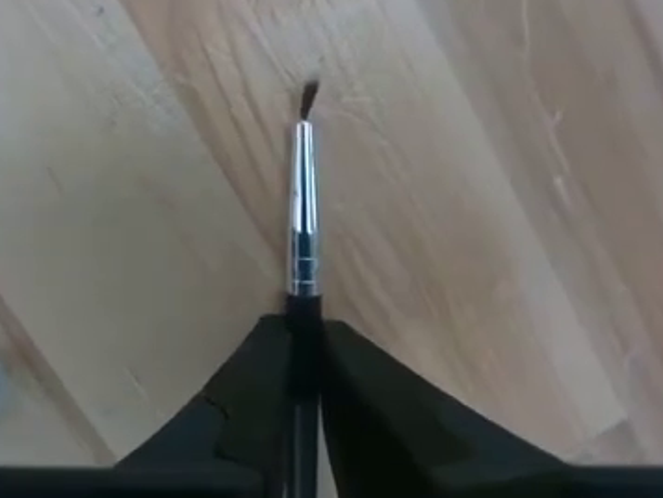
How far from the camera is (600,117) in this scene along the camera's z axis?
3.70 inches

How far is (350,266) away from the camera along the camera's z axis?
89mm

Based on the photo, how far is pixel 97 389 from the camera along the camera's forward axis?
8.2 centimetres

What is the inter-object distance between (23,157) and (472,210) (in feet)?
0.207

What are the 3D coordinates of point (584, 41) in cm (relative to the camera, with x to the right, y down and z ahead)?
(3.5, -2.9, 9.1)

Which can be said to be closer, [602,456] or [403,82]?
[403,82]

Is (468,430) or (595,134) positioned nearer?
(468,430)

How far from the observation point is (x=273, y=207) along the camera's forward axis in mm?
84

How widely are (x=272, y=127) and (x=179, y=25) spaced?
18mm

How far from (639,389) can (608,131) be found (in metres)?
0.042

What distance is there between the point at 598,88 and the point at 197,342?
2.69 inches

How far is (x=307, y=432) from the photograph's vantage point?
89 mm

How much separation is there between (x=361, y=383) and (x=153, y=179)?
38 mm

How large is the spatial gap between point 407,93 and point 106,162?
42 millimetres

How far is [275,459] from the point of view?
0.063 m

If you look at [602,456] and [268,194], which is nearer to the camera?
[268,194]

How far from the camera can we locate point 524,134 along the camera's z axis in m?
0.091

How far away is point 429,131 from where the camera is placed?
0.287 ft

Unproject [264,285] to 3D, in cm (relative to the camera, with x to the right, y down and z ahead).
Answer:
(-1.0, 0.5, 8.6)

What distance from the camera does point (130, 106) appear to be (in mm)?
76

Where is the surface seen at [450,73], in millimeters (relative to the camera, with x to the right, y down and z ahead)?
(16, -24, 87)
